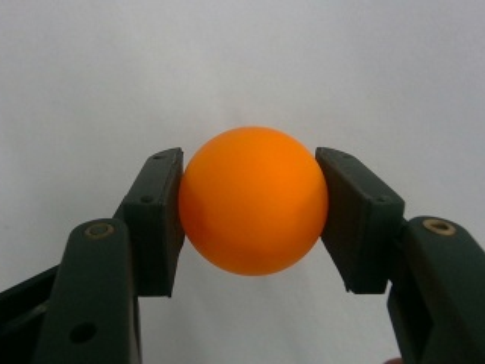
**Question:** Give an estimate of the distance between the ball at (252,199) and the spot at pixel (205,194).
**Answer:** 0.013 m

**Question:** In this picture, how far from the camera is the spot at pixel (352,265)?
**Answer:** 0.083 m

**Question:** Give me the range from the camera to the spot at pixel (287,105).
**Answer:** 0.152 m

